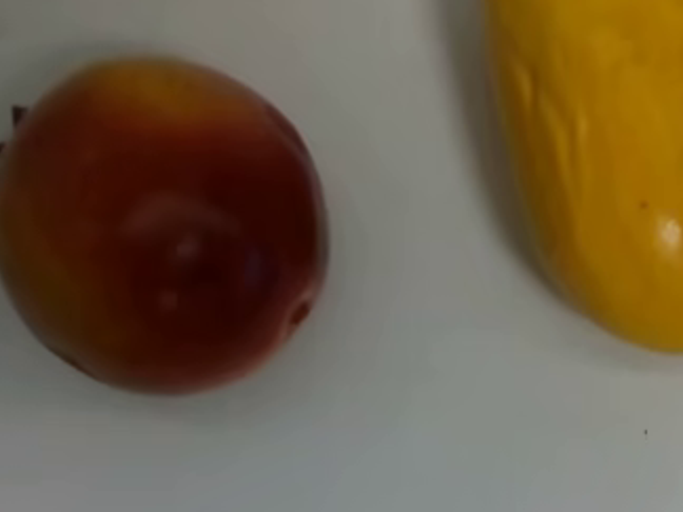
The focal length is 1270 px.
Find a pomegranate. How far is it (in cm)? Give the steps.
Position in the image: (157, 222)
Edges: (82, 71), (236, 378)
Size in the image = √((236 - 82)² + (378 - 71)²) = 343 px
Real size ≈ 7.9 cm
Depth = focal length · real size / size in the image = 1270 · 7.9 / 343 = 29.3 cm
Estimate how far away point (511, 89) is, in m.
0.31
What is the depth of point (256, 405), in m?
0.35
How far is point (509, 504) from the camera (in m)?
0.35
